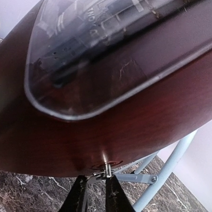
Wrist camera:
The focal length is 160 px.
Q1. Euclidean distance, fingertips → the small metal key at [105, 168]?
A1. Around 0.016 m to the small metal key at [105, 168].

